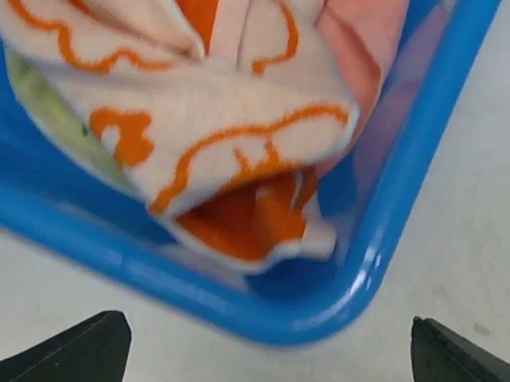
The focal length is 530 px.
What left-right shift would put the TCP in line with the towel at (185, 51)? Use inches. 1.9 to the left
Forward distance along the approach axis, fingertips to the towel at (185, 51)? Use inches. Leave out the unit. 6.9
